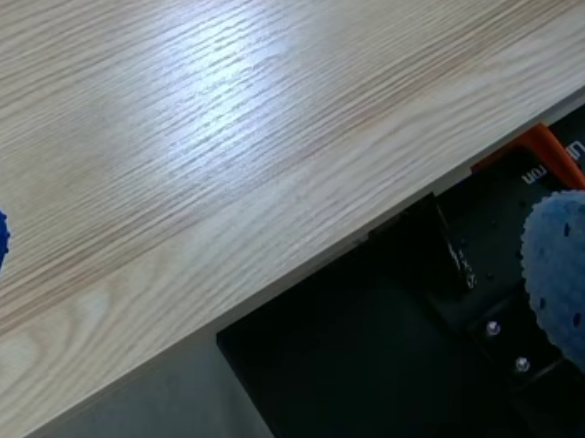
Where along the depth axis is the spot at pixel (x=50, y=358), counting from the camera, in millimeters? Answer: 238 millimeters
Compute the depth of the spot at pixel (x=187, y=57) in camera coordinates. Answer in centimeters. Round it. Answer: 29 centimeters
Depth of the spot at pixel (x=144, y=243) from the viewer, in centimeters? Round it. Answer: 26 centimeters
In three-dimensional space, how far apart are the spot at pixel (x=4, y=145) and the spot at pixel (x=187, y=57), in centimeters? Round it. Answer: 9 centimeters
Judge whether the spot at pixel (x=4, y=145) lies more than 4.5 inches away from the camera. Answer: yes
